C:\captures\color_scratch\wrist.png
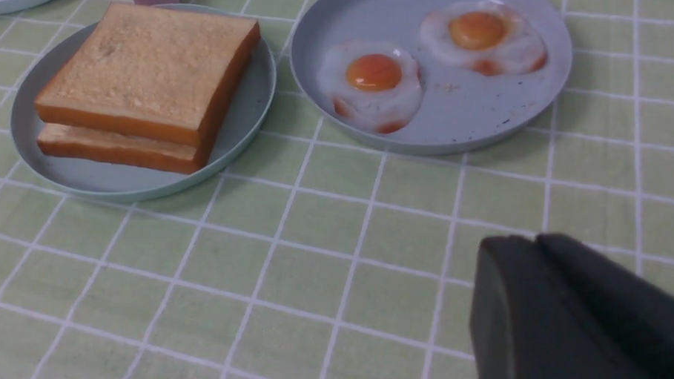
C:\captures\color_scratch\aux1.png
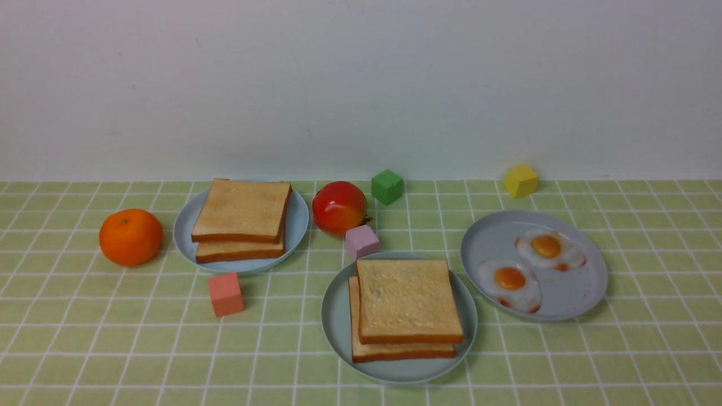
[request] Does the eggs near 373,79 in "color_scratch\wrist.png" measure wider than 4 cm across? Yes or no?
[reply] Yes.
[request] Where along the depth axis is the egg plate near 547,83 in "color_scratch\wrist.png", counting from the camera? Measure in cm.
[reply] It's about 44.4 cm away.
